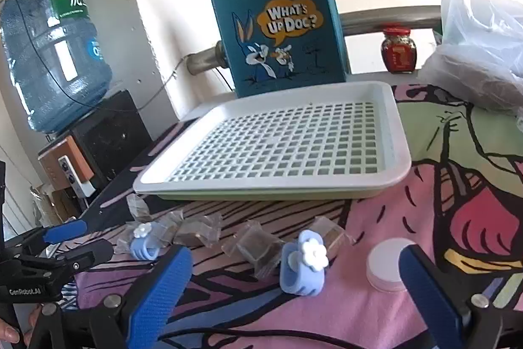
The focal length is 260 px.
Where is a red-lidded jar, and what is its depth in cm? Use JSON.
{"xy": [398, 48], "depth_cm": 47.7}
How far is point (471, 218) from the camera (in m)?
0.170
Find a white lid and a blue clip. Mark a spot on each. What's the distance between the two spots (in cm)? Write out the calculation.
White lid: pixel (382, 261), depth: about 15.6 cm
Blue clip: pixel (304, 261), depth: about 15.1 cm
Gap across the image: about 5.1 cm
Depth gap = 15.6 - 15.1 = 0.5 cm
Total distance = sqrt(gap across the image^2 + depth gap^2) = sqrt(5.1^2 + 0.5^2) = 5.1 cm
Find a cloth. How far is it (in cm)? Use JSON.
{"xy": [502, 219], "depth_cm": 15.8}
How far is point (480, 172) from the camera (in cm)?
20.5
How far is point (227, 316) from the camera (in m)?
0.157
